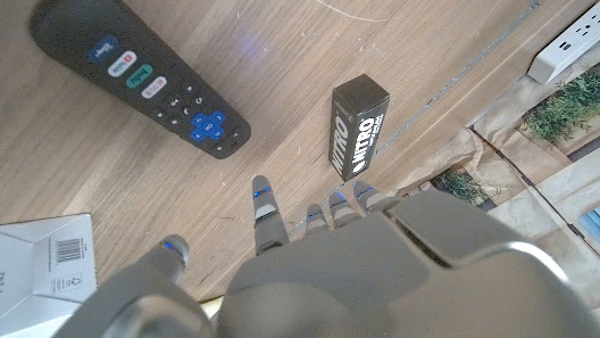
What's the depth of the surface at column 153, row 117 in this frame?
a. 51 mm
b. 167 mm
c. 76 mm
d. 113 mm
b.
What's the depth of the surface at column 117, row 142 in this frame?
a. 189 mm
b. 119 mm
a.
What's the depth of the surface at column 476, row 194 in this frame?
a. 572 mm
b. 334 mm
a.
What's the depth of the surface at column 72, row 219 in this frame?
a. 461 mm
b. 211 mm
b.
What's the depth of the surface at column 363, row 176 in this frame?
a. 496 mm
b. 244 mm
a.
